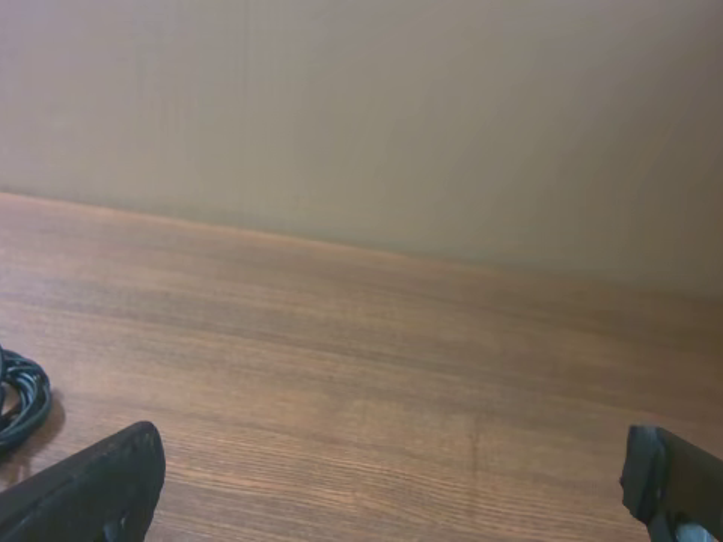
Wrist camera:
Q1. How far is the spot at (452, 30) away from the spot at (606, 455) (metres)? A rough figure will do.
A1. ~0.44 metres

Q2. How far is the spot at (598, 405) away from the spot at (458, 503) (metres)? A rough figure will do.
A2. ~0.17 metres

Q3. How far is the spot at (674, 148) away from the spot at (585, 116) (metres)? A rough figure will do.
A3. ~0.11 metres

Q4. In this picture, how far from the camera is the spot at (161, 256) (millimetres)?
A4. ~555 millimetres

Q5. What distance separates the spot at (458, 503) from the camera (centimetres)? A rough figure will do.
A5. ~30 centimetres

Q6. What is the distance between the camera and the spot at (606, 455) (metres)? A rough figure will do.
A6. ~0.34 metres

